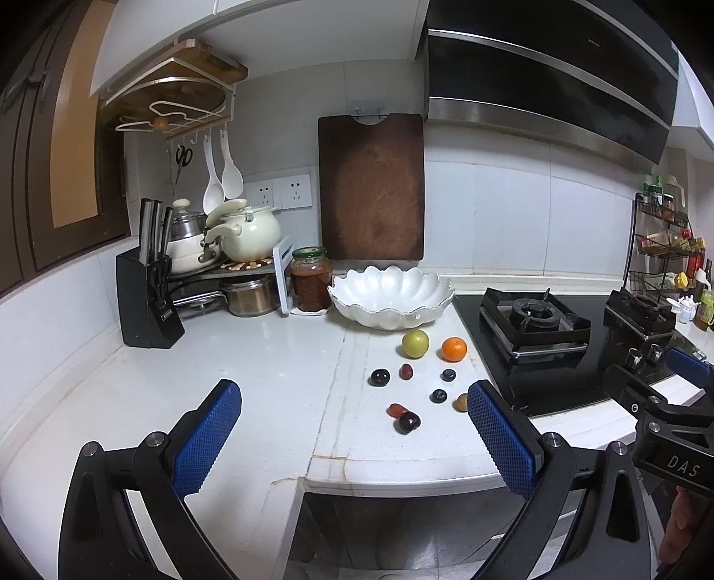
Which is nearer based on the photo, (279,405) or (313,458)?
(313,458)

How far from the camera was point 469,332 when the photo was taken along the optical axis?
0.53 metres

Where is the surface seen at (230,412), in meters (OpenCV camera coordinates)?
(-0.049, 0.044, 0.096)

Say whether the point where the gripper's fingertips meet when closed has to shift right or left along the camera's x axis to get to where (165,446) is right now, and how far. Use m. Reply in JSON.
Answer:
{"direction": "left", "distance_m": 0.058}

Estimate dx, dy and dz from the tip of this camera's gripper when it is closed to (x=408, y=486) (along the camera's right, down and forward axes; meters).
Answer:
(0.060, 0.167, 0.118)

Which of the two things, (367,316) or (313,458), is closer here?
(313,458)

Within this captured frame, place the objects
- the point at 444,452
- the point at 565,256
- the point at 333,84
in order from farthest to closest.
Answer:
the point at 565,256 > the point at 333,84 > the point at 444,452

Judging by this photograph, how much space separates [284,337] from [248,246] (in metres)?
0.23

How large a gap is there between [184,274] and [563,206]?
1.08m

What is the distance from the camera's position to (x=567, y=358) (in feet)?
1.30

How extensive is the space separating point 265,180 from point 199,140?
232 mm

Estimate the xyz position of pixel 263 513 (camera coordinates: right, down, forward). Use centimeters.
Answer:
(-9.4, 21.8, 21.2)

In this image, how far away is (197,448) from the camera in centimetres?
7.0

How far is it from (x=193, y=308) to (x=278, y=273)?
0.35m

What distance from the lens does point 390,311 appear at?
1.604 ft

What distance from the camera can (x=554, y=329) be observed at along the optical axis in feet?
1.48

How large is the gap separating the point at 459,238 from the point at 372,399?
1.716 feet

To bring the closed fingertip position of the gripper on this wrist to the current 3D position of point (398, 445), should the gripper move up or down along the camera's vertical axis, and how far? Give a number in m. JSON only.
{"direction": "down", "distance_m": 0.138}

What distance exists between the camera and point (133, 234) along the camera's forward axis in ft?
1.98

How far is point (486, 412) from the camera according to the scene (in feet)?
0.29

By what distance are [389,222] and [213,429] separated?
25.96 inches

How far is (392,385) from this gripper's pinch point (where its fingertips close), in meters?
0.29

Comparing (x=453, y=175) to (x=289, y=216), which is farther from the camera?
(x=289, y=216)

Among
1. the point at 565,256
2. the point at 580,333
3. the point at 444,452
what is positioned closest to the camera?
the point at 444,452

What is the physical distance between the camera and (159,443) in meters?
0.06

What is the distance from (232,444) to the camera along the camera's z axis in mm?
298

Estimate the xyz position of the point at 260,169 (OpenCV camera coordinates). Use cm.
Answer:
(-25.9, -37.2, 67.1)
